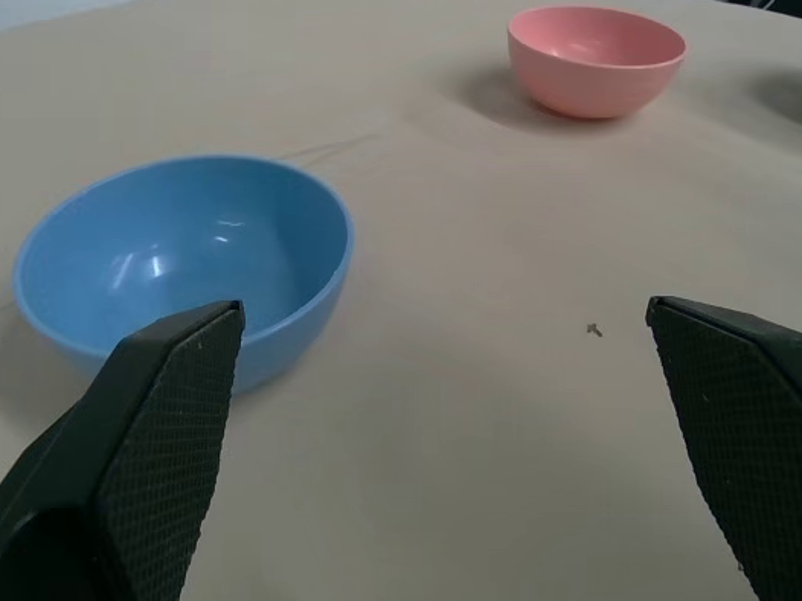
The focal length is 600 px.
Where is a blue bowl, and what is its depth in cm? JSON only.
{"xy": [186, 266], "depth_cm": 29.6}
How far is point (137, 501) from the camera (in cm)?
6.3
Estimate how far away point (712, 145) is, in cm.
42.0
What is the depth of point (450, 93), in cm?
47.6
